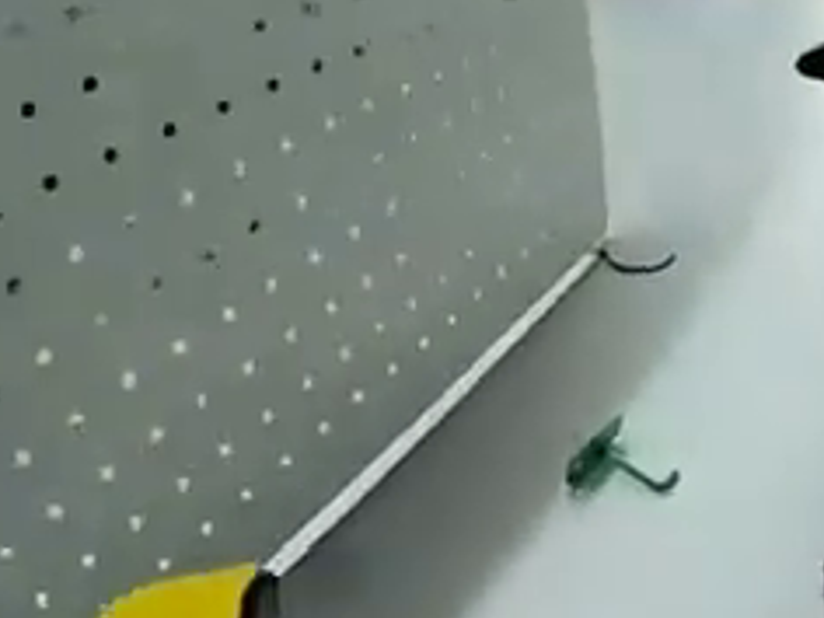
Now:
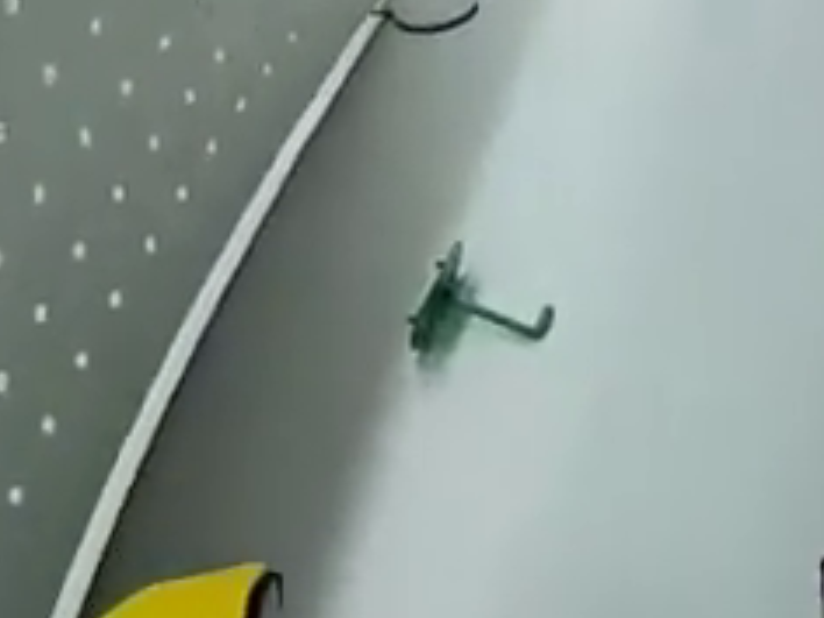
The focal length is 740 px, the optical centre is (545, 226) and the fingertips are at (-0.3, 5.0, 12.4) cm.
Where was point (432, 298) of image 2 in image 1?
[589, 451]
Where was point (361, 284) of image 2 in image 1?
[538, 441]
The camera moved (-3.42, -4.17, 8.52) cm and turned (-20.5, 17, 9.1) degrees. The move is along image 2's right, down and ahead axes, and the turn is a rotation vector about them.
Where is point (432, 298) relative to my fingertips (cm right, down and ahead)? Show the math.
In image 1: (589, 451)
Lens distortion: small
Corrected for the turn = (589, 451) rotated by (20.5, -17, -9.1) degrees = (381, 189)
Parallax in y = 189 - 298 = -109 px
Pixels from centre = 189 - 226 = -37 px
Depth = (focal length × move down - pixels from centre × move ahead) / parallax = (740 × (-4.17) - (-37) × 8.52) / (-109) = (-3085.8 - (-315.24)) / (-109) = -2770.56 / (-109) = 25.4 cm
Right of the camera = (x - centre x) × depth / focal length = (432 - 545) × 25.4 / 740 = -3.9 cm
Down from the camera = (y - centre y) × depth / focal length = (298 - 226) × 25.4 / 740 = 2.5 cm
From the fingertips = (right, down, depth) - fingertips = (-3.9, 2.5, 25.4) - (-0.3, 5.0, 12.4) = (-3.6, -2.5, 13.0) cm
Between the fingers? no
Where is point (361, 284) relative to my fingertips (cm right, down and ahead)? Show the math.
In image 1: (538, 441)
Lens distortion: small
Corrected for the turn = (538, 441) rotated by (20.5, -17, -9.1) degrees = (328, 189)
Parallax in y = 189 - 284 = -95 px
Pixels from centre = 189 - 226 = -37 px
Depth = (focal length × move down - pixels from centre × move ahead) / parallax = (740 × (-4.17) - (-37) × 8.52) / (-95) = (-3085.8 - (-315.24)) / (-95) = -2770.56 / (-95) = 29.2 cm
Right of the camera ≈ -7.5 cm
Down from the camera ≈ 2.4 cm
From the fingertips = (right, down, depth) - fingertips = (-7.5, 2.4, 29.2) - (-0.3, 5.0, 12.4) = (-7.2, -2.6, 16.8) cm
Between the fingers? no
